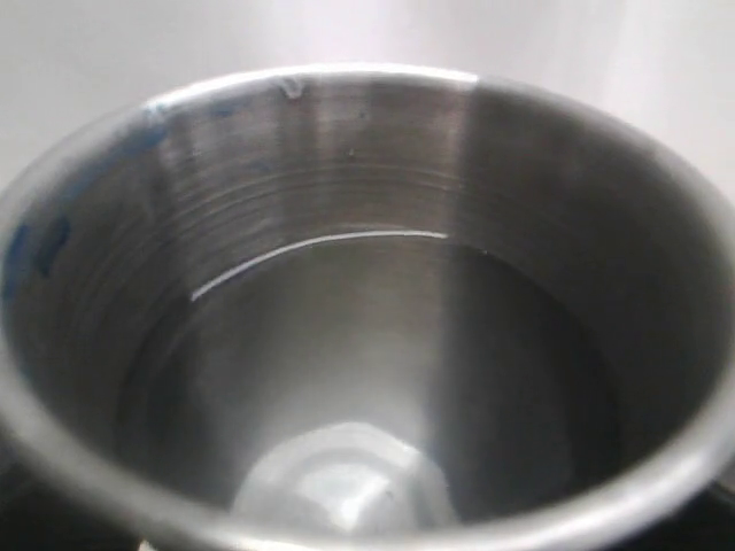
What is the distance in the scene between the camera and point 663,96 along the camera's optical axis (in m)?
0.217

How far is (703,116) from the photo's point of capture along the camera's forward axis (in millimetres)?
229

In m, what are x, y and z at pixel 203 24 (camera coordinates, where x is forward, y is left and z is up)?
(0.159, 0.045, 0.063)

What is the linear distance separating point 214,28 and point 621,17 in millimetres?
133

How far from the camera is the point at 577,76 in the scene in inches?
7.91

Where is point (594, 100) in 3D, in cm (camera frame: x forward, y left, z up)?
(21.0, -8.4, 5.5)

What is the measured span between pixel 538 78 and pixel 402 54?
51 millimetres

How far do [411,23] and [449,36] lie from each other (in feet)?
0.045

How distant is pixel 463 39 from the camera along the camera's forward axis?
0.594 feet

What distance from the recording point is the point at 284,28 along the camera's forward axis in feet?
0.542

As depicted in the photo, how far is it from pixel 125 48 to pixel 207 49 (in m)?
0.022

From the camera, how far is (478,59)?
18.7 centimetres

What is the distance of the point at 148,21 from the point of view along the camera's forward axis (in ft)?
0.510

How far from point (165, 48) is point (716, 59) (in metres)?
0.195

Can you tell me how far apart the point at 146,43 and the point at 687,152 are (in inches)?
8.37

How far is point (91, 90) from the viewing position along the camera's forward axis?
6.45 inches

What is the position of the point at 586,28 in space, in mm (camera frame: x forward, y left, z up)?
(190, -74, 74)

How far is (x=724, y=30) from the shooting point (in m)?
0.206
